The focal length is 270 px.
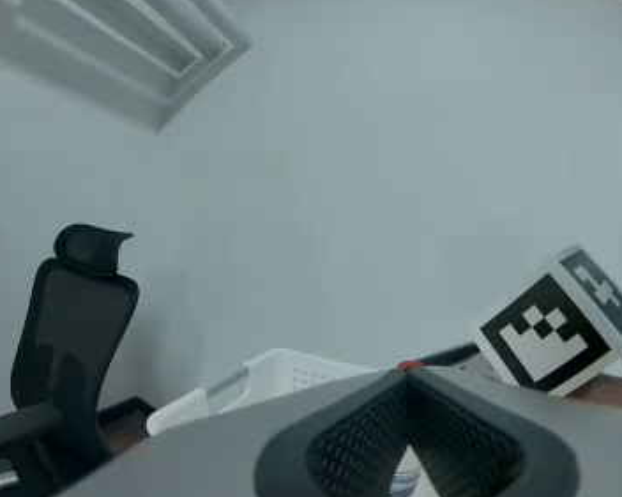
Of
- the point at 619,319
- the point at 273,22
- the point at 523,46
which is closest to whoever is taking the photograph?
the point at 619,319

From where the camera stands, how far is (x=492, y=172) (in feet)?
2.32

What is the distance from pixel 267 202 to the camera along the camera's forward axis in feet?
3.44

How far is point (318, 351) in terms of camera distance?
3.090 ft

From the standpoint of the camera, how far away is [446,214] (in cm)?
77.2

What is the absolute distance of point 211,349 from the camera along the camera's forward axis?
3.748 feet

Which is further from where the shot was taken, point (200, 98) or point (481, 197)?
point (200, 98)

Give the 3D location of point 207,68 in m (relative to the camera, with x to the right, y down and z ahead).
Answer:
(-0.591, -0.898, 1.269)

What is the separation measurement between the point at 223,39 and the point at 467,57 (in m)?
1.11

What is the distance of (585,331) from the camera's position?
0.08 m

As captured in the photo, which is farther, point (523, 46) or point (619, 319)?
point (523, 46)

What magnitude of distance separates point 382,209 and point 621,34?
1.39 meters

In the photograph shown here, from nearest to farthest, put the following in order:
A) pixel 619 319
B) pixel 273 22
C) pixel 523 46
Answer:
pixel 619 319 < pixel 523 46 < pixel 273 22

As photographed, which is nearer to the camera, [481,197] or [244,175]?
[481,197]

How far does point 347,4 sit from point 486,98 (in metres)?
0.81

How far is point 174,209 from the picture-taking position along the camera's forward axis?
4.130 ft

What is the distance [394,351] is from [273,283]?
0.50m

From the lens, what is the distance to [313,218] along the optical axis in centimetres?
96.5

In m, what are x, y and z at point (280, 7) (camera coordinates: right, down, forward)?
(-0.253, -1.196, 1.125)

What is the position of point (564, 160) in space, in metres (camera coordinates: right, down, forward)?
(0.827, -0.307, 0.593)

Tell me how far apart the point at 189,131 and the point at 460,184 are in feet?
4.06

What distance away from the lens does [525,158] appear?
65.7 centimetres

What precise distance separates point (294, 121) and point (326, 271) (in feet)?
1.96
